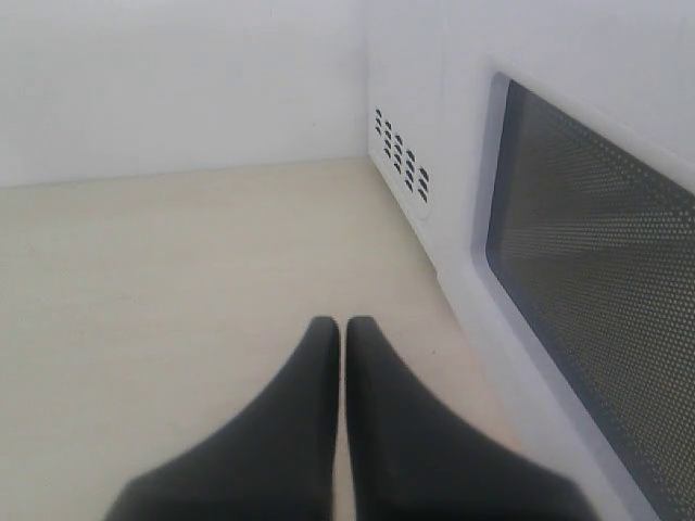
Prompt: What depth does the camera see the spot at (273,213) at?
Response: 572 mm

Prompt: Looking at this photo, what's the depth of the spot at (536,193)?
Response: 270 mm

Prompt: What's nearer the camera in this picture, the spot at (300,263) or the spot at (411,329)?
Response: The spot at (411,329)

